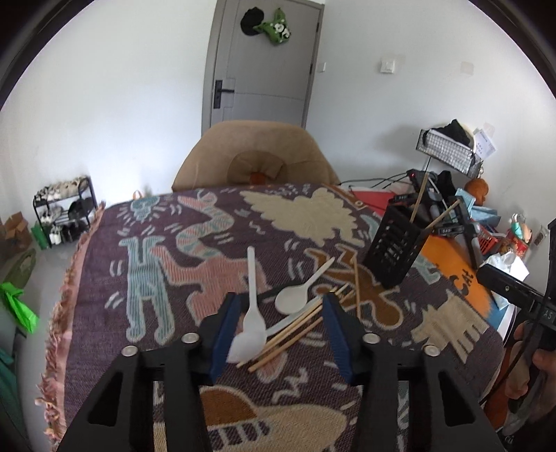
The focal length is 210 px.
Estimate, in the real 3D scene, the distance from pixel (264, 292) to pixel (354, 87).
[1] 0.455 m
[2] 1.413 m
[3] 0.802 m

[2] 1.413 m

Work out how far pixel (376, 201) is from the camera's viewpoint.
[1] 2.782 m
[2] 0.641 m
[3] 5.797 m
[4] 1.335 m

[2] 0.641 m

Is it pixel (186, 239) or pixel (150, 113) that's closer to the camera?
[1] pixel (150, 113)
[2] pixel (186, 239)

[2] pixel (186, 239)

